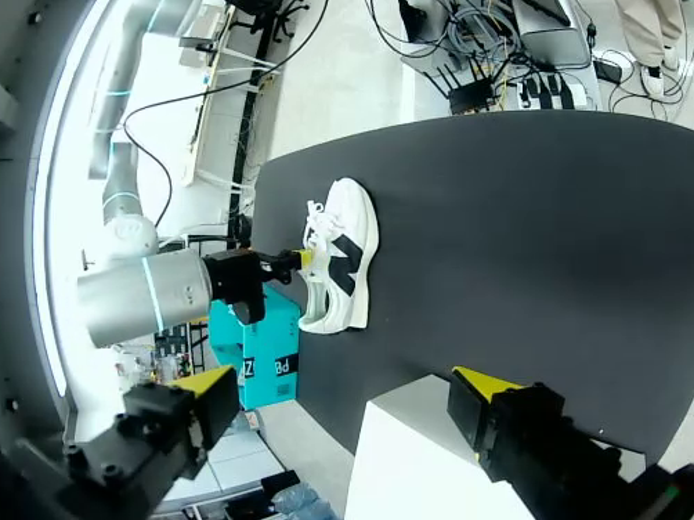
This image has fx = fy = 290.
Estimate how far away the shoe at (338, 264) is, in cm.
52.8
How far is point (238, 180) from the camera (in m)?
3.376
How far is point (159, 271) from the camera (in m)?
0.303
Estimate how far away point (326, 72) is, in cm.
199.0
